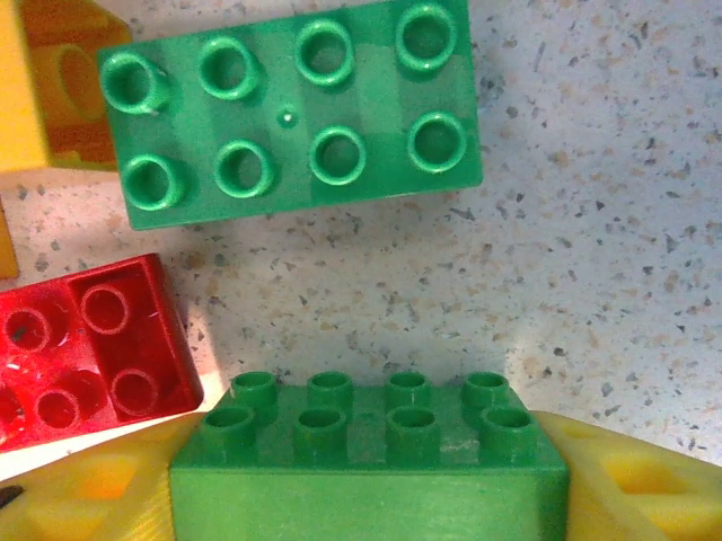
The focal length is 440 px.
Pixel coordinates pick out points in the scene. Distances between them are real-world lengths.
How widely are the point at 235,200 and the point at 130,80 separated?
0.085 ft

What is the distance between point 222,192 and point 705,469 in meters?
0.09

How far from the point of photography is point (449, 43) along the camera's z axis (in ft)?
0.22

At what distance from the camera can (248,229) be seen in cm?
9.8

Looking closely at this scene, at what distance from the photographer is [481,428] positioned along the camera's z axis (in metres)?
0.08

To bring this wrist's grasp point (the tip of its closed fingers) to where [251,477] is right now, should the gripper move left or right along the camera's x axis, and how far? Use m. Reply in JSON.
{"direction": "left", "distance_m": 0.019}

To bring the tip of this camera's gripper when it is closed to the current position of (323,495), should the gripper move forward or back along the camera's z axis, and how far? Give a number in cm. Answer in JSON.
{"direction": "back", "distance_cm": 2.3}

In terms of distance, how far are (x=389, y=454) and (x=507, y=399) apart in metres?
0.03

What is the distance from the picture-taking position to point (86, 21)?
0.262 ft

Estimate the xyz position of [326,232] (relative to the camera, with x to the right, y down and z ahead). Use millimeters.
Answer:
(-8, -9, 97)

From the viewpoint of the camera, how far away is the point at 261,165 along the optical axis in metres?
0.07

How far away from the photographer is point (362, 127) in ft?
0.24

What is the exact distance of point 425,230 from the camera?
0.10 meters

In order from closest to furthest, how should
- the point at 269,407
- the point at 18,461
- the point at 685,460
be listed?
the point at 685,460 → the point at 269,407 → the point at 18,461

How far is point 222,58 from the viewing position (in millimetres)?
72

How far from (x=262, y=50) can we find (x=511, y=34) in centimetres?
5.0

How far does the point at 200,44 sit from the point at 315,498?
0.250 feet

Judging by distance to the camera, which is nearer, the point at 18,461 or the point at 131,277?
the point at 131,277

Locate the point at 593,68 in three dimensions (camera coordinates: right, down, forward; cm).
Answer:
(4.7, -4.2, 8.8)

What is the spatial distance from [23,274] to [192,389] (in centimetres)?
5.3

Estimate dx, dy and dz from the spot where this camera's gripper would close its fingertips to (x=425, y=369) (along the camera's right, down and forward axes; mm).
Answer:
(13, -13, 8)

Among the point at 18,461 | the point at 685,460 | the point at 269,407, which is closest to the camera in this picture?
the point at 685,460

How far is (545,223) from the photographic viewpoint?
0.09m

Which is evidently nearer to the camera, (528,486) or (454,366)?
(528,486)

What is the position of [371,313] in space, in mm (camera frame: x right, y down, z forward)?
(2, 9, 100)

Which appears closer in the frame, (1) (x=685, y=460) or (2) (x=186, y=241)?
(1) (x=685, y=460)

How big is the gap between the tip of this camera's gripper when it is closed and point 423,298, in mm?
32
